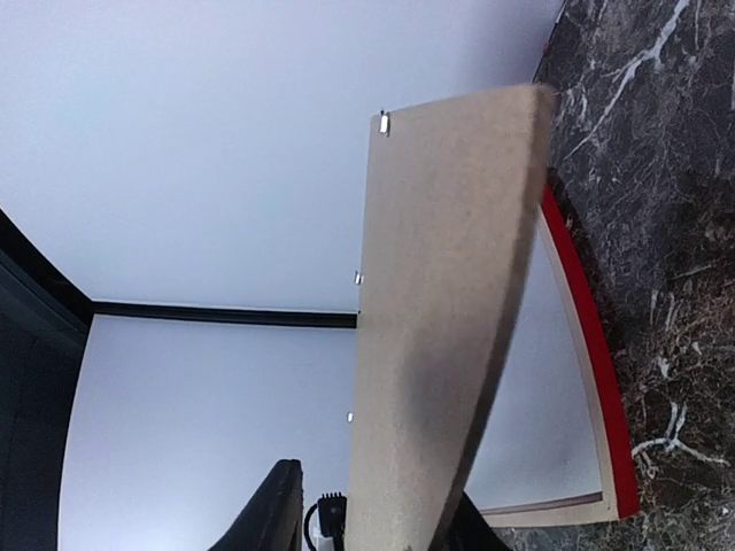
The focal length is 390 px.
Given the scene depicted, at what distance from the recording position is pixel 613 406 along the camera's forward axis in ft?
0.748

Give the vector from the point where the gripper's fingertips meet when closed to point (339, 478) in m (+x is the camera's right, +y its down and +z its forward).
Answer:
(-0.042, 0.413, 0.732)

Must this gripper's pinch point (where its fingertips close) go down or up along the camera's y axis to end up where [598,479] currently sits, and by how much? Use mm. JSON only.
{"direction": "down", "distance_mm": 96}

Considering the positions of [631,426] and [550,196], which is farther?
[550,196]

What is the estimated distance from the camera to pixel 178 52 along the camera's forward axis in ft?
1.244

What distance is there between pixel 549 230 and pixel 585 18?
199 mm

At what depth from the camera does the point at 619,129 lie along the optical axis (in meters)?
0.236

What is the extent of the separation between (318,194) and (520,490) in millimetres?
501

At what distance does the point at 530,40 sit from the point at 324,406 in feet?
2.781

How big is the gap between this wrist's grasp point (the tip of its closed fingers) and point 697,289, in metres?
0.215

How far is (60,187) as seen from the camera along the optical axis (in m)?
0.568

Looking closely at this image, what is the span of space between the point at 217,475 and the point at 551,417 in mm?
787

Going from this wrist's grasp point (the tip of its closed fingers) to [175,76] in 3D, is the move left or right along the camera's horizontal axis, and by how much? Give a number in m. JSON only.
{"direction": "left", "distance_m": 0.226}

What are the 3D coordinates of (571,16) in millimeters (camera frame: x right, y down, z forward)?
(200, -243, 274)

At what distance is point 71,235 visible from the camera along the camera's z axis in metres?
0.700

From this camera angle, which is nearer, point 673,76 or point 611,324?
point 673,76

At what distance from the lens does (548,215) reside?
328mm

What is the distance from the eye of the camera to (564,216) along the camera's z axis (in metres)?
0.326

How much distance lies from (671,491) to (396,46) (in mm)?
468

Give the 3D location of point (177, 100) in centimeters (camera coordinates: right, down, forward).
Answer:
(-23.5, -23.0, 44.3)

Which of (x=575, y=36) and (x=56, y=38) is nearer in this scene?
(x=575, y=36)

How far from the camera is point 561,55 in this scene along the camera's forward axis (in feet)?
0.999

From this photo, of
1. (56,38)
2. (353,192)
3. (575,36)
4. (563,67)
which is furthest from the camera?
(353,192)

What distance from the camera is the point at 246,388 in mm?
925

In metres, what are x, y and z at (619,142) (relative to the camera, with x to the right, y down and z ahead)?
(0.197, -0.100, 0.239)

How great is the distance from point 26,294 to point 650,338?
2338 millimetres

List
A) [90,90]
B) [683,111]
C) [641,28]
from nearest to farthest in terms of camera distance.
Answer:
1. [683,111]
2. [641,28]
3. [90,90]
